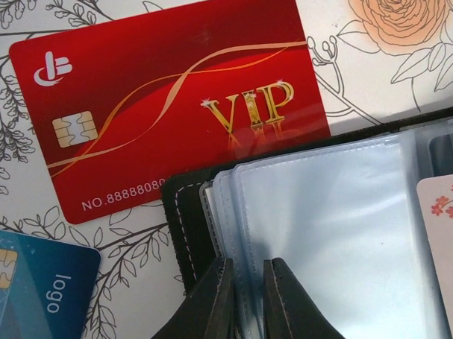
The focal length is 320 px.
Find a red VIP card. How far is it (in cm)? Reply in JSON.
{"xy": [172, 91], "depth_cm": 9.7}
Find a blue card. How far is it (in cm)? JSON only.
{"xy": [10, 279], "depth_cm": 9.1}
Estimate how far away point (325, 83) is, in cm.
10.6
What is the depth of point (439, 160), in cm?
10.6
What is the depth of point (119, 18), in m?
0.094
